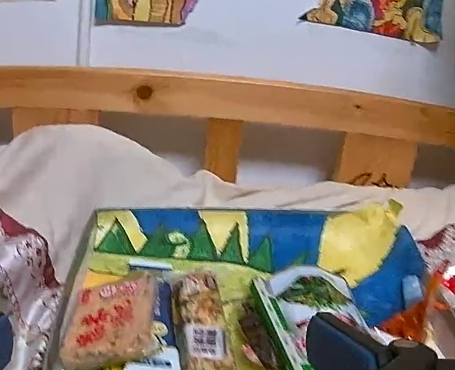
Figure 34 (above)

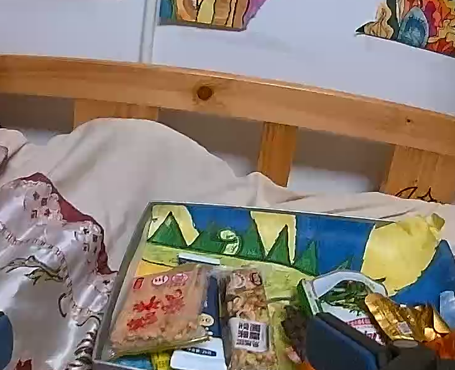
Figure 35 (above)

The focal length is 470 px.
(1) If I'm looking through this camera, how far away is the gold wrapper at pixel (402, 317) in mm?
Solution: 392 mm
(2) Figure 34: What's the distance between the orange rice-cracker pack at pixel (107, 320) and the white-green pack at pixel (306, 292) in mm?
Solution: 187 mm
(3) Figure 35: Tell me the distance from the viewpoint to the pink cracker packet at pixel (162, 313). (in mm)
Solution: 366 mm
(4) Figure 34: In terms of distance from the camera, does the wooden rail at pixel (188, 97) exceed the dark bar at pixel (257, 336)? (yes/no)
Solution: yes
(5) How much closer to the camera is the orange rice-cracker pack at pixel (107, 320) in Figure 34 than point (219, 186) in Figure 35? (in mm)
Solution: 237 mm
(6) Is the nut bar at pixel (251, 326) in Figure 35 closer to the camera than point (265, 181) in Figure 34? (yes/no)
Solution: yes
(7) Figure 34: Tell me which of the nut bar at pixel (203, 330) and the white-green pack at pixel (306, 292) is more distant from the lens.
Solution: the white-green pack
